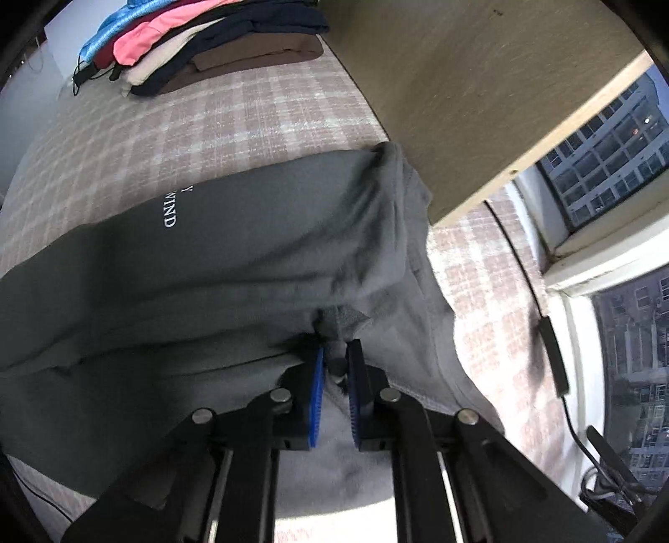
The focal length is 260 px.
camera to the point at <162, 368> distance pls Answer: 11.4 cm, roughly.
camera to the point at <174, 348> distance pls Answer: 11.9 cm, roughly.
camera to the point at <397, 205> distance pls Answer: 15.1 cm, roughly.
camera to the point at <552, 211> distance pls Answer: 19.1 cm, roughly.
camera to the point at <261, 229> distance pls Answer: 14.1 cm, roughly.
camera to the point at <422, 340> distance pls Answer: 14.1 cm, roughly.
